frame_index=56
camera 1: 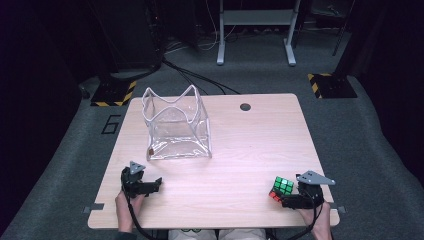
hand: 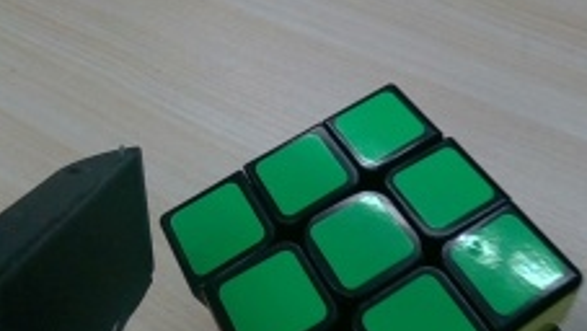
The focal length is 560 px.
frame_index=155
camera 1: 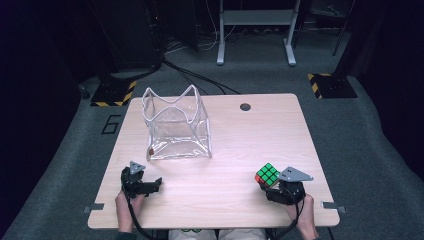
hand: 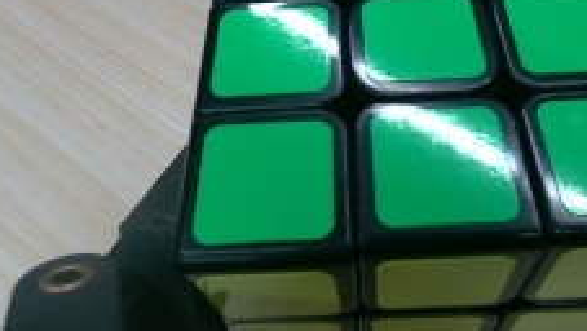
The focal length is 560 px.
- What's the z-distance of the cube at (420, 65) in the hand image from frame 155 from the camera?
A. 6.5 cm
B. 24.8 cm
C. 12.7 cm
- A. 6.5 cm
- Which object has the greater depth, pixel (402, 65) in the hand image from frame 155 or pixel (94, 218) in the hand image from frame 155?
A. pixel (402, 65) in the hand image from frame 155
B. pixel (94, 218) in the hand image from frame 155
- B. pixel (94, 218) in the hand image from frame 155
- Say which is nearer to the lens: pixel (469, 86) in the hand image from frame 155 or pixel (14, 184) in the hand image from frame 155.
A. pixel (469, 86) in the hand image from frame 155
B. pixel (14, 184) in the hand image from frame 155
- A. pixel (469, 86) in the hand image from frame 155
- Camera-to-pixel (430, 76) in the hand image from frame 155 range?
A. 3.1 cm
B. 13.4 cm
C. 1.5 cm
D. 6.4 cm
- D. 6.4 cm
